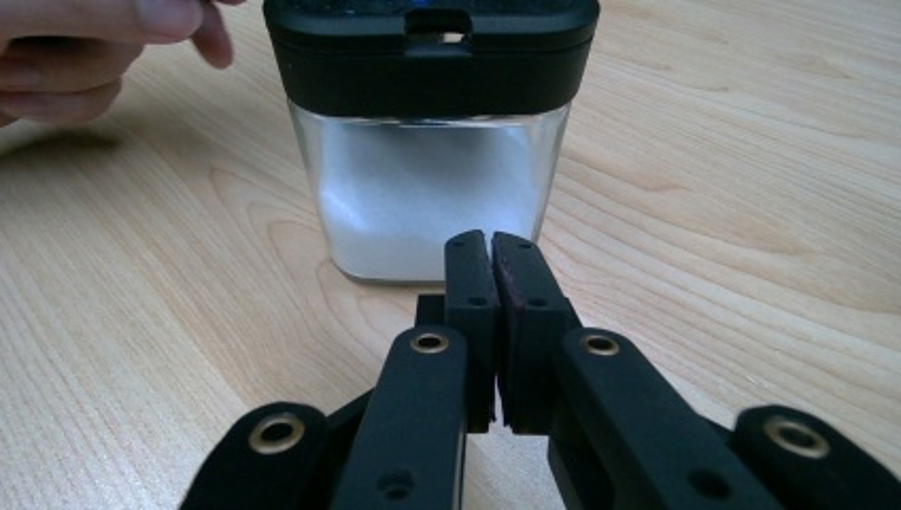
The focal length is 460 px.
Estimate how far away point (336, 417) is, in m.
0.067
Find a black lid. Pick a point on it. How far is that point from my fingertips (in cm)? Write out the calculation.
Where the fingertips would meet: pixel (486, 281), depth: about 11.2 cm
Black lid: pixel (385, 58), depth: about 9.3 cm
Ahead = object depth - fingertip depth = 9.3 - 11.2 = -1.9 cm
Right of the fingertips: about -2.2 cm
Down from the fingertips: about -4.6 cm
Distance = sqrt(ahead^2 + right^2 + down^2) = sqrt((-1.9)^2 + (-2.2)^2 + (-4.6)^2) = 5.4 cm
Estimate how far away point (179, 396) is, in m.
0.129
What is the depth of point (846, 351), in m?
0.142
